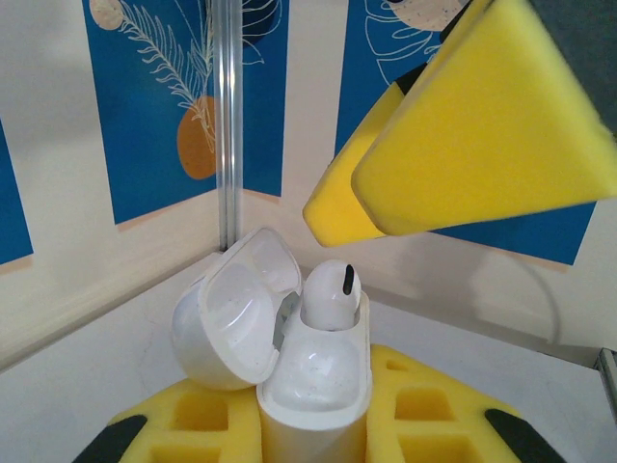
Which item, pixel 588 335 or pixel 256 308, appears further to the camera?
pixel 588 335

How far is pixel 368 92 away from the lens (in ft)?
2.120

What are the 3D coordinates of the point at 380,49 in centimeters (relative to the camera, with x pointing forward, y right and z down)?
(61.7, 11.6, -29.4)

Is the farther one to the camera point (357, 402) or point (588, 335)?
point (588, 335)

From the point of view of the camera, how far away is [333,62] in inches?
25.89

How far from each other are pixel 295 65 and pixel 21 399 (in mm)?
641

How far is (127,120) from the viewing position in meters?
0.587

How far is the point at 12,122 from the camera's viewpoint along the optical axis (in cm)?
44.9

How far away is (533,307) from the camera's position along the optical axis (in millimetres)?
628

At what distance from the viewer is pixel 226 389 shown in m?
0.062

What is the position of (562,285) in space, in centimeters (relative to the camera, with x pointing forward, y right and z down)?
(59.7, 40.2, 8.8)

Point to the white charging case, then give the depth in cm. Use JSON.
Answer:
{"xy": [315, 375], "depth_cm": 6.8}

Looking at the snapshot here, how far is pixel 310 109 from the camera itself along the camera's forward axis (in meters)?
0.704

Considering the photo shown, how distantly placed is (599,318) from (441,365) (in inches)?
10.83

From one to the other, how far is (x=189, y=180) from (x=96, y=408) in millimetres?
431

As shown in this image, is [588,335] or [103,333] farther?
[588,335]

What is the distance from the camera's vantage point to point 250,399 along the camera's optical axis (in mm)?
65

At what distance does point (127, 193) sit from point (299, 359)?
24.75 inches
